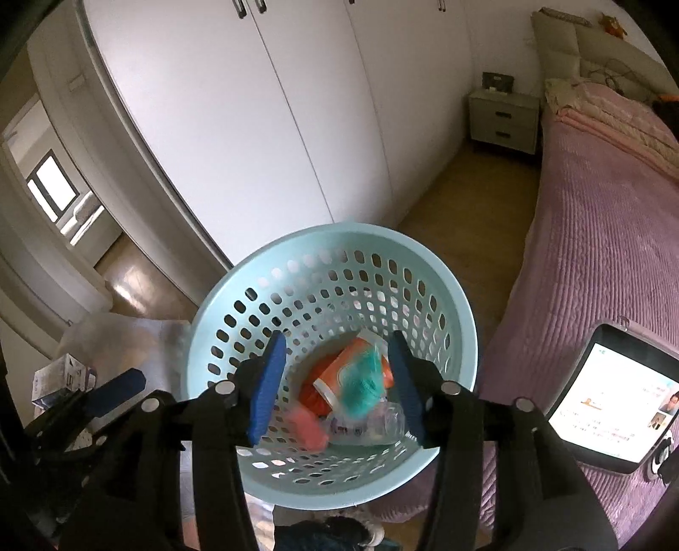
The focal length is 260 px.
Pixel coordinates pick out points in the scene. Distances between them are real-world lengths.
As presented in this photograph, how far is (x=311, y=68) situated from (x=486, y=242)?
39.53 inches

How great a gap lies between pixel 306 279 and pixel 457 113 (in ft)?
5.562

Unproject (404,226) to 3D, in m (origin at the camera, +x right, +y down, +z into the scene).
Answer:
(0.324, -0.247, 1.264)

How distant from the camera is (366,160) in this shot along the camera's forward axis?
0.896 m

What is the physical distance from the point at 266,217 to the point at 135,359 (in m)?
0.502

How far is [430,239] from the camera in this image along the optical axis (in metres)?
1.169

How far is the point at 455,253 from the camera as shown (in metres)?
1.075

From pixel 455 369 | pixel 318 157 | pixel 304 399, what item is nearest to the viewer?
pixel 455 369

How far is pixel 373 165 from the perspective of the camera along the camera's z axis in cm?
94.0

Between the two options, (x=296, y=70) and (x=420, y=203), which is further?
(x=420, y=203)

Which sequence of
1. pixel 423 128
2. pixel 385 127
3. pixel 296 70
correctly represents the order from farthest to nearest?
pixel 423 128, pixel 385 127, pixel 296 70

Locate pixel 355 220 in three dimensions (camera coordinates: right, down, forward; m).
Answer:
(0.061, -0.210, 0.983)

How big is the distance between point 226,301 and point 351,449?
259mm

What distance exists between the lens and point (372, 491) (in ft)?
0.397

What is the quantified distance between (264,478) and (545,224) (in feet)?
2.175

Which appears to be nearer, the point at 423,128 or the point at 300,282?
the point at 300,282

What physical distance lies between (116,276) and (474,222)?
10.740ft

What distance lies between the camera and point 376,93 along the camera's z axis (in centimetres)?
78.5

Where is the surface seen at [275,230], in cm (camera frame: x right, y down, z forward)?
(-17.6, -12.4, 70.1)

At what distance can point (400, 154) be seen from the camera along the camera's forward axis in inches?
41.28

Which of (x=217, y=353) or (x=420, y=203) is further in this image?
(x=420, y=203)

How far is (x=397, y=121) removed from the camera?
0.942 m

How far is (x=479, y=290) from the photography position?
3.039ft
